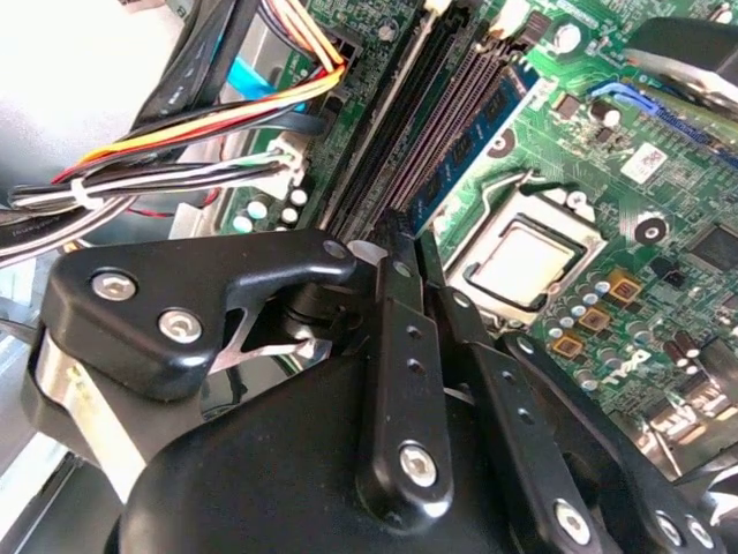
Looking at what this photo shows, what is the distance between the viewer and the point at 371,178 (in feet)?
0.566

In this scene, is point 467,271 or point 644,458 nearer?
point 644,458

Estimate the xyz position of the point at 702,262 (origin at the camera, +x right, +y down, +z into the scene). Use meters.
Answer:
(0.141, -0.005, 0.190)

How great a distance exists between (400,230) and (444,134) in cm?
3.9

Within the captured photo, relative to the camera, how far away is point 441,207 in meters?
0.155

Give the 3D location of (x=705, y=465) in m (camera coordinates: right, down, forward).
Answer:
(0.138, 0.078, 0.184)

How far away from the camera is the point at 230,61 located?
11.6cm

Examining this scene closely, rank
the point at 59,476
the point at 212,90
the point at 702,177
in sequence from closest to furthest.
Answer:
the point at 212,90 → the point at 702,177 → the point at 59,476

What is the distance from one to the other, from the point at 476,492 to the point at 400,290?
5.3 cm

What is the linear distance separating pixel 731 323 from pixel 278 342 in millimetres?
209

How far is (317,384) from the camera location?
81 mm

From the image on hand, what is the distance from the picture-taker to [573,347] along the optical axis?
212 millimetres

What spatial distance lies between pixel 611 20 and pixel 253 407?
158mm

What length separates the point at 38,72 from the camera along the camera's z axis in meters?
0.178

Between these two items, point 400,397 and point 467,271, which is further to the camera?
point 467,271

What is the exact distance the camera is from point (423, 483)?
0.064 m

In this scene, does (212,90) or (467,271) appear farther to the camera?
(467,271)

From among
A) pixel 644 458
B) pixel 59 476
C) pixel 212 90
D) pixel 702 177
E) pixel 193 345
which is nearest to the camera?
pixel 193 345

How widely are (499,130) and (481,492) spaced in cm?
10.3

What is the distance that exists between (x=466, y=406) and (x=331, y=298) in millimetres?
41

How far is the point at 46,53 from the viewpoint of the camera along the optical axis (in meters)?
0.175

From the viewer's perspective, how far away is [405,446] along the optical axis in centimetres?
6.8

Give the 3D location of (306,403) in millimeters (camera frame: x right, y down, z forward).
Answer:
(-10, 22, 76)
